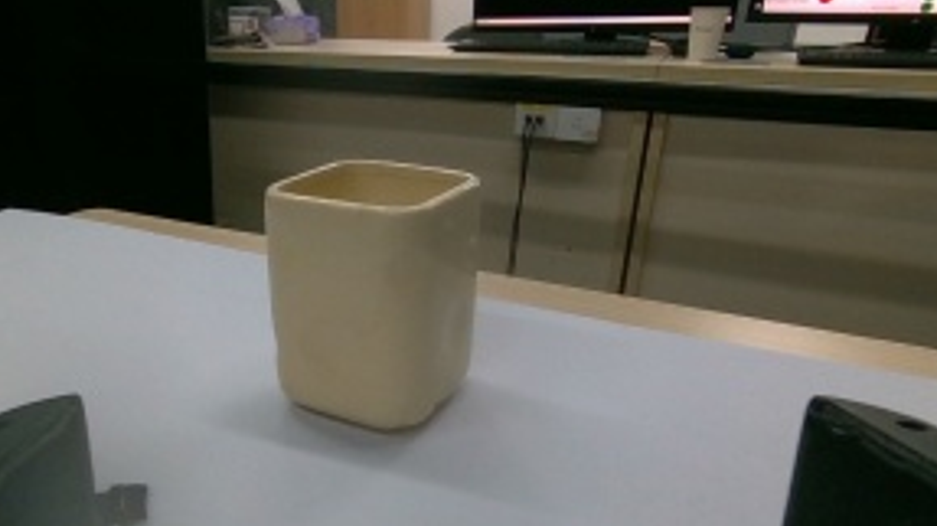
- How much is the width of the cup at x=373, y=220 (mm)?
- The cup at x=373, y=220: about 97 millimeters.
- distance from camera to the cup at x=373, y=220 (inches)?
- Somewhere near 11.3 inches.
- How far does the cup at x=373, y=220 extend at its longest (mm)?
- I'd say 136 millimeters.
